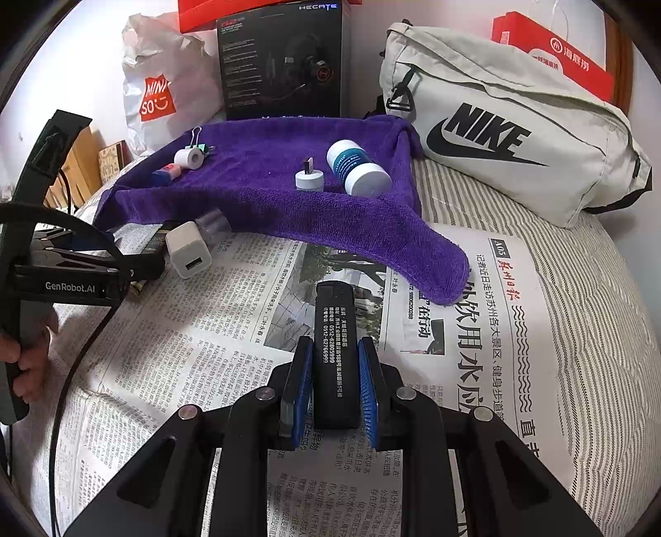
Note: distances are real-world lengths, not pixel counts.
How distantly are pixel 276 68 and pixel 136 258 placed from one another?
35.3cm

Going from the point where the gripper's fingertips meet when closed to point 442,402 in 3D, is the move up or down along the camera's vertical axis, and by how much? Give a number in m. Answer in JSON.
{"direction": "down", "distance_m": 0.022}

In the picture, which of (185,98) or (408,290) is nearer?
(408,290)

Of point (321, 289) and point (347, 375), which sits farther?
point (321, 289)

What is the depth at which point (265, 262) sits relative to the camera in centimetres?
16.7

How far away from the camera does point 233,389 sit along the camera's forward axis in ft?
0.360

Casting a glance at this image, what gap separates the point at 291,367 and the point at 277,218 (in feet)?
0.355

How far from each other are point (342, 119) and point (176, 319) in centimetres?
29.6

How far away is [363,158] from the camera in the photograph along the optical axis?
0.186 m

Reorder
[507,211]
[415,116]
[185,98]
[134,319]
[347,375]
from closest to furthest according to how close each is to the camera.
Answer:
[347,375]
[134,319]
[507,211]
[415,116]
[185,98]

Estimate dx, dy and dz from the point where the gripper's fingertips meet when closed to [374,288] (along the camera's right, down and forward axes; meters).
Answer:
(0.022, -0.032, 0.023)

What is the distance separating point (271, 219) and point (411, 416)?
0.488 feet

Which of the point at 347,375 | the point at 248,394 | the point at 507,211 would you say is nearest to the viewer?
the point at 248,394

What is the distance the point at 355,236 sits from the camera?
0.160 meters

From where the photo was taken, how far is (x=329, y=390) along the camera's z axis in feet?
0.337

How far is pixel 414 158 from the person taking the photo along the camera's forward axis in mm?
284

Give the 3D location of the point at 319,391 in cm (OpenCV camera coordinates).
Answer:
(-0.7, 4.8, 10.2)

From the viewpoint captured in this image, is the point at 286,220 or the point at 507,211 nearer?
the point at 286,220

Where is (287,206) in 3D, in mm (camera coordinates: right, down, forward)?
(-31, -48, 158)

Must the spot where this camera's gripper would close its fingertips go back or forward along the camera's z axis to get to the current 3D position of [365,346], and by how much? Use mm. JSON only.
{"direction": "back", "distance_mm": 21}

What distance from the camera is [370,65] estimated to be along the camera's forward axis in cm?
33.0

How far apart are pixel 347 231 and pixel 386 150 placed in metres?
0.166

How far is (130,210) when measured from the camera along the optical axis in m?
0.195

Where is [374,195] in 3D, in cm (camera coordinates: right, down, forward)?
(2.9, -6.5, 18.4)

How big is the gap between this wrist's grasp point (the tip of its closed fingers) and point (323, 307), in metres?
0.024

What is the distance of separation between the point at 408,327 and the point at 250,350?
0.086 meters

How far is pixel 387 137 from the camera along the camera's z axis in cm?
26.4
